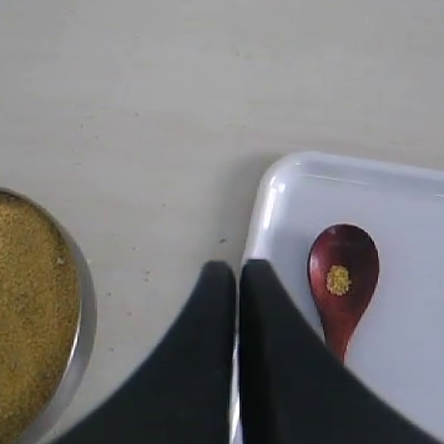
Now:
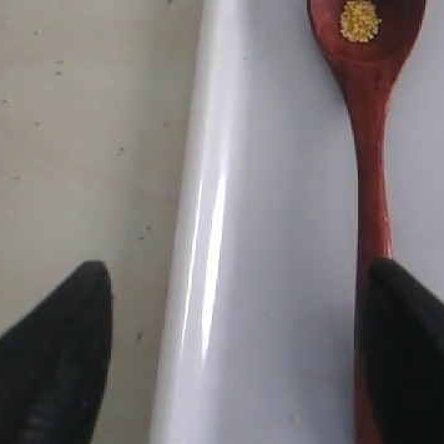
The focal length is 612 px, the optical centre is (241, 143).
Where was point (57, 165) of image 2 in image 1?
[138, 344]
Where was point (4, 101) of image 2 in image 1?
[108, 294]
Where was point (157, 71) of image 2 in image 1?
hidden
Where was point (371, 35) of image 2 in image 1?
[344, 291]
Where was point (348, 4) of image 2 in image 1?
[332, 267]
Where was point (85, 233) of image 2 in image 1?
hidden
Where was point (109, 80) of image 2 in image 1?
[177, 290]
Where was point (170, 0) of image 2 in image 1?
[222, 241]
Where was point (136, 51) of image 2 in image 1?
[197, 273]
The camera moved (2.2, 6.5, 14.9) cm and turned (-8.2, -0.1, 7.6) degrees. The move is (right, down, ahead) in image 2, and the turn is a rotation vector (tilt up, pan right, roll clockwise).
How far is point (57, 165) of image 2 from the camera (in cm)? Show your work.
Same point in image 1: (138, 344)
Lens distortion: small
Without the rotation = (138, 344) rotated by (8.2, 0.1, -7.6) degrees = (164, 262)
Parallax in x = 164 − 57 = 107 px
Pixels from centre = 164 − 241 = -77 px
Depth = (focal length × move right − pixels from centre × move ahead) ÷ parallax = (612 × 2.2 − (-77) × 14.9) ÷ 107 = (1346.4 − (-1147.3)) ÷ 107 = 2493.7 ÷ 107 = 23.3 cm
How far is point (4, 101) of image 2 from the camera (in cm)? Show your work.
Same point in image 1: (108, 294)
Lens distortion: small
Without the rotation = (108, 294) rotated by (8.2, 0.1, -7.6) degrees = (127, 219)
Parallax in x = 127 − 4 = 123 px
Pixels from centre = 127 − 241 = -114 px
Depth = (focal length × move right − pixels from centre × move ahead) ÷ parallax = (612 × 2.2 − (-114) × 14.9) ÷ 123 = (1346.4 − (-1698.6)) ÷ 123 = 3045 ÷ 123 = 24.8 cm
